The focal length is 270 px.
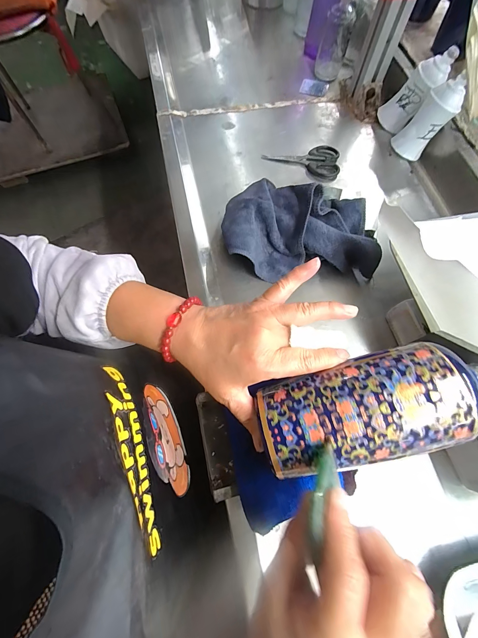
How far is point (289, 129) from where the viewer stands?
514 mm

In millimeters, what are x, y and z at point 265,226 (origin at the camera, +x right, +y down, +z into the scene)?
(38, -131, 390)

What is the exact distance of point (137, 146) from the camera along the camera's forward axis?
1.368 meters

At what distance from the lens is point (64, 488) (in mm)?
123

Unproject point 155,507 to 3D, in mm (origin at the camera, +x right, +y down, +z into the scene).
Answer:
(-70, 158, 227)

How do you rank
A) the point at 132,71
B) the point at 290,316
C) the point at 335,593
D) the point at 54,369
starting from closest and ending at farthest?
the point at 335,593, the point at 54,369, the point at 290,316, the point at 132,71

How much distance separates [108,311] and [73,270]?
51 mm

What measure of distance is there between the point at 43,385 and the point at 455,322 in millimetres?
343

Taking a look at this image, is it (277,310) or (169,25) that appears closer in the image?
(277,310)

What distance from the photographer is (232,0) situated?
684 millimetres

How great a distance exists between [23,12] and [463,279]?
1584 millimetres

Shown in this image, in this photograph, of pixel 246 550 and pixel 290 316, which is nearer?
pixel 290 316

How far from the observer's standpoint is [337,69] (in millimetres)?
573

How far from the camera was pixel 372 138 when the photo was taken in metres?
0.523

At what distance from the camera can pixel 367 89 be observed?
0.502 m

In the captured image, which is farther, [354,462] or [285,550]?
[354,462]

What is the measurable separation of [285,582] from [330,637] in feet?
0.116

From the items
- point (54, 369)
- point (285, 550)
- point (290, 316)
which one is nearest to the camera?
point (285, 550)

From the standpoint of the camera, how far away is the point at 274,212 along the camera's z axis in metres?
0.383

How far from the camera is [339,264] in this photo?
37.1cm

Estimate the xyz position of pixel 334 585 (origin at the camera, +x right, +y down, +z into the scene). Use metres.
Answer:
(0.049, 0.136, 0.138)

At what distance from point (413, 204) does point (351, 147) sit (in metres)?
0.176

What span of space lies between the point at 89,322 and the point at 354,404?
242 millimetres
